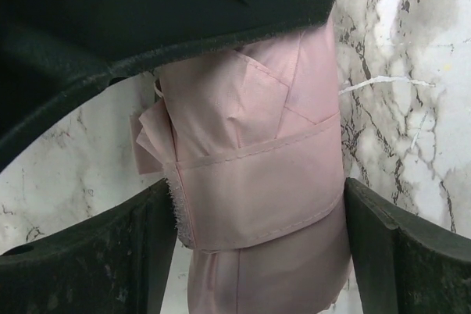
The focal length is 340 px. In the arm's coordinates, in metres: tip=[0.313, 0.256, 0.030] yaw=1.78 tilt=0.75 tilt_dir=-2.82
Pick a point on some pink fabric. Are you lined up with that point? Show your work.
Pink fabric: at (237, 132)
Going straight down, the gripper lands at: (261, 184)
Error right in the picture ≈ -0.001 m
Error up in the picture ≈ 0.028 m
Picture right, in the arm's axes = (cos(yaw), sin(yaw)) = (cos(1.78), sin(1.78)) = (-0.208, 0.978)
Picture up, in the arm's axes = (-sin(yaw), cos(yaw)) = (-0.978, -0.208)
Move = error right · picture right + error up · picture up = -0.001 · (-0.208, 0.978) + 0.028 · (-0.978, -0.208) = (-0.027, -0.007) m
Goal = tip + move = (0.313, 0.256) + (-0.027, -0.007) = (0.286, 0.249) m
Length of the move = √((-0.027)² + (-0.007)²) = 0.028 m
Lined up (within 0.02 m)? 0.028 ≥ 0.02, so no
